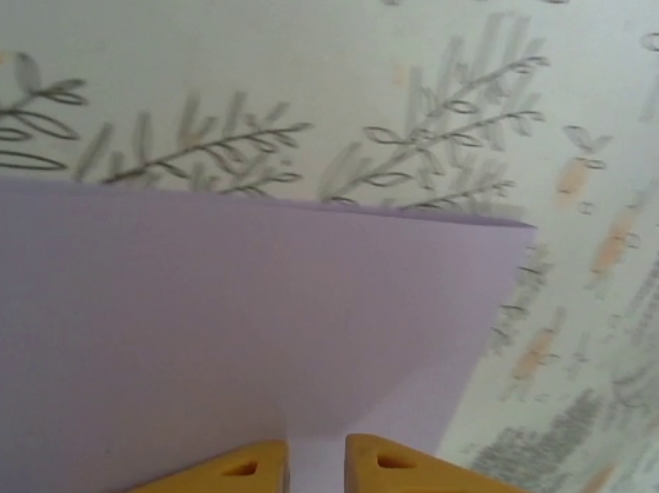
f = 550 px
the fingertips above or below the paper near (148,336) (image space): below
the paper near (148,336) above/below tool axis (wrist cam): up by 3.4 cm
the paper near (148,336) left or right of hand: left
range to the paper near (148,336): 6.9 cm
